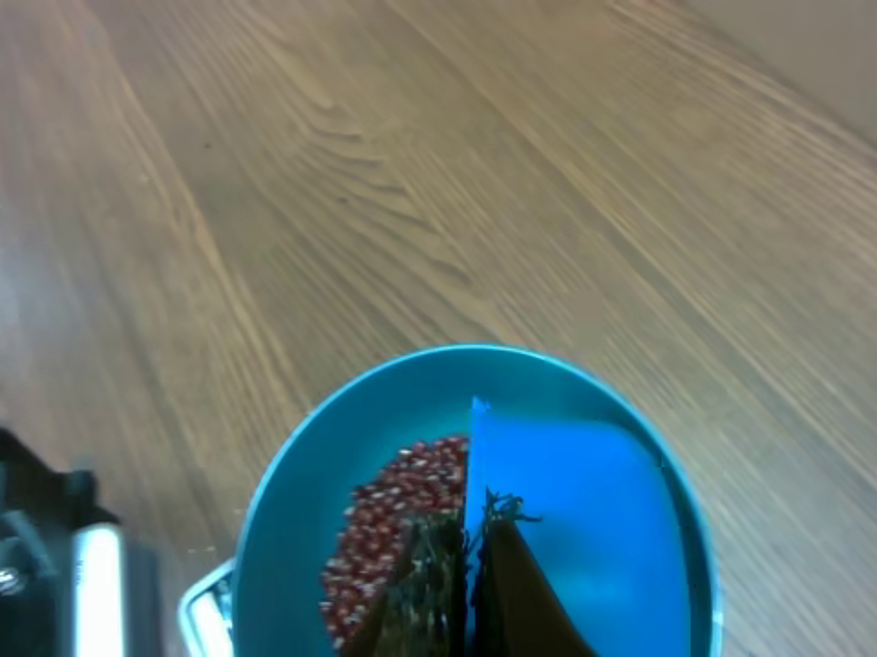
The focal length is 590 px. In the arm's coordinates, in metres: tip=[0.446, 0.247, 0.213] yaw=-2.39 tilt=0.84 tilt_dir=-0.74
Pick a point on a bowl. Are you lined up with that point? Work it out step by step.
Bowl: pixel (402, 404)
Going straight down, the gripper lands at: (518, 571)
Error right in the picture ≈ -0.047 m
Error up in the picture ≈ 0.066 m
Picture right, in the arm's axes = (cos(yaw), sin(yaw)) = (cos(-2.39), sin(-2.39)) = (-0.731, -0.683)
Picture up, in the arm's axes = (-sin(yaw), cos(yaw)) = (0.683, -0.731)
Move = error right × picture right + error up × picture up = -0.047 × (-0.731, -0.683) + 0.066 × (0.683, -0.731) = (0.079, -0.016) m
Goal = tip + move = (0.446, 0.247) + (0.079, -0.016) = (0.525, 0.231) m
Length of the move = √(0.079² + (-0.016)²) = 0.081 m
Lined up (within 0.02 m)? 0.081 ≥ 0.02, so no
